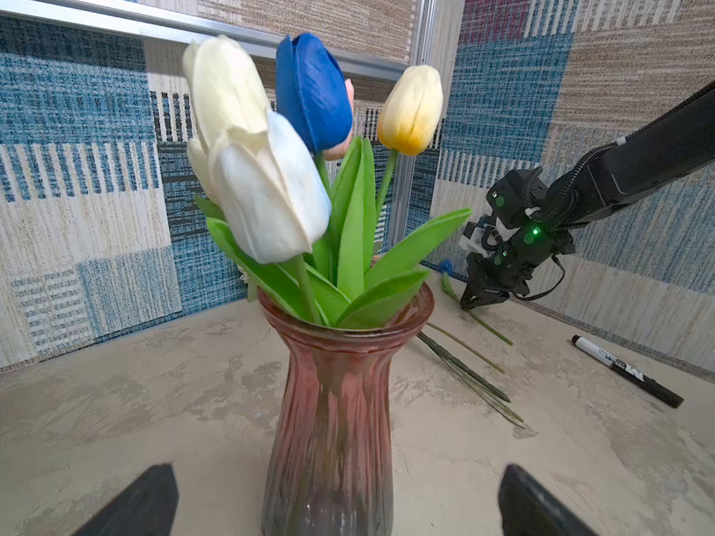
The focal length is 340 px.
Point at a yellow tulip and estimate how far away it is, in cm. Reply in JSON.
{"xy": [409, 119], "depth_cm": 18.7}
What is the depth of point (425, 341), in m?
0.519
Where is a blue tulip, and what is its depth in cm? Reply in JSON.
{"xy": [310, 88], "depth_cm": 13.2}
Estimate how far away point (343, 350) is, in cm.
15.6
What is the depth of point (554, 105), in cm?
60.5
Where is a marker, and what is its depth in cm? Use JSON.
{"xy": [608, 358], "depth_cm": 51.2}
